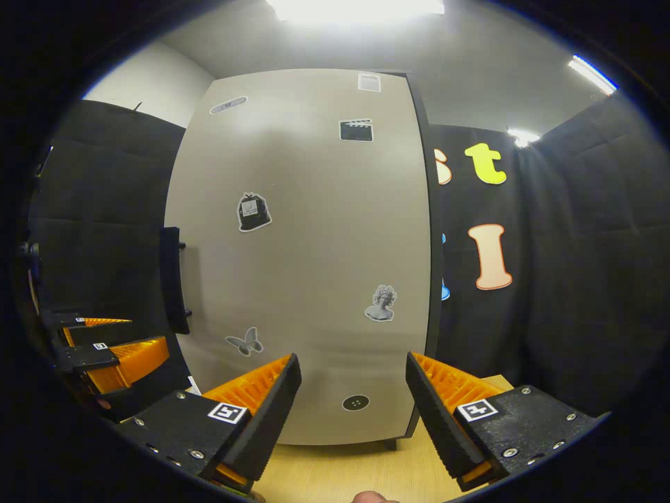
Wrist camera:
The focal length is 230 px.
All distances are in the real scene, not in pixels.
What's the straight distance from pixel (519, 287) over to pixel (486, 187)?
~0.508 m
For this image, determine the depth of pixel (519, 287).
~0.665 m
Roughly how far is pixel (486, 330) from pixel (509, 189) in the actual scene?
~0.706 m
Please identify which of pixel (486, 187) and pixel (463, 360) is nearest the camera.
pixel (463, 360)
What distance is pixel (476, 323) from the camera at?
~0.692 m
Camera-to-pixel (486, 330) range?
~0.676 m
